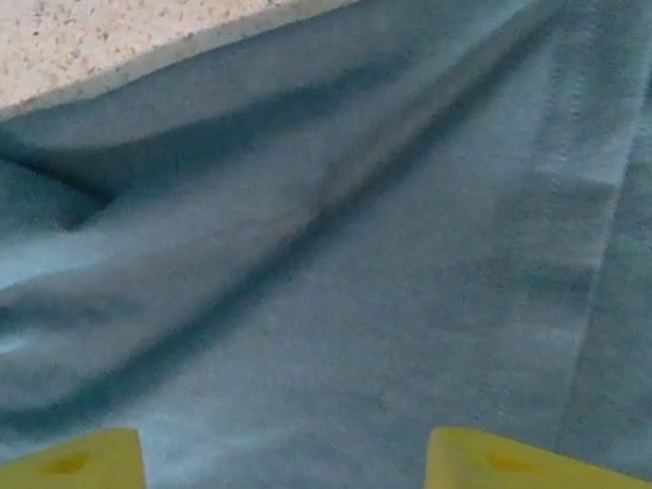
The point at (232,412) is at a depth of 23.6 cm.
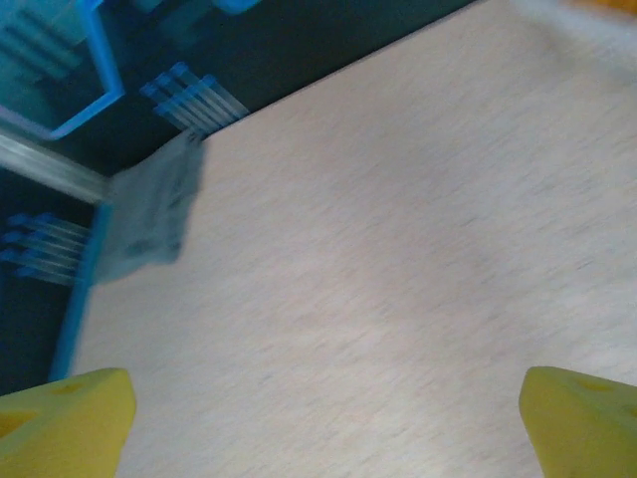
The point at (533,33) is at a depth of 41.1 cm.
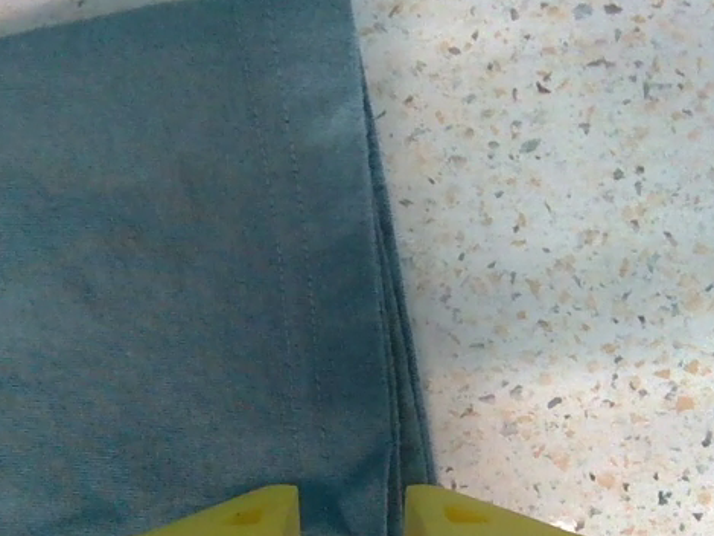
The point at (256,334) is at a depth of 13.2 cm.
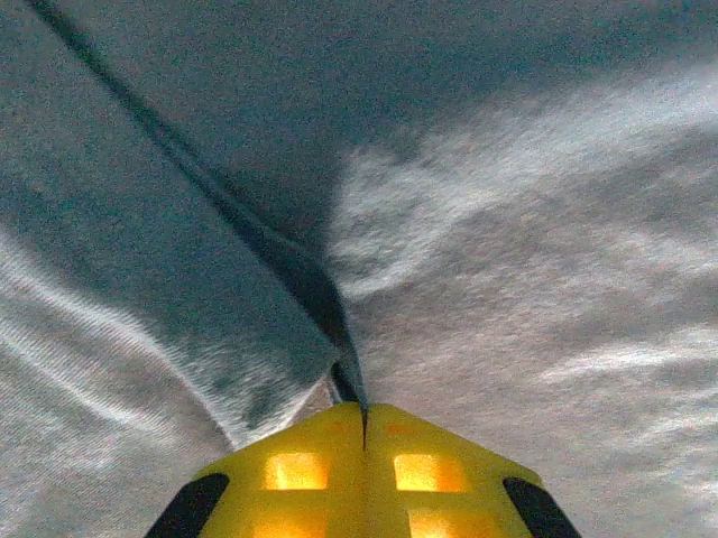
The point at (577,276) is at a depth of 11.2 cm.
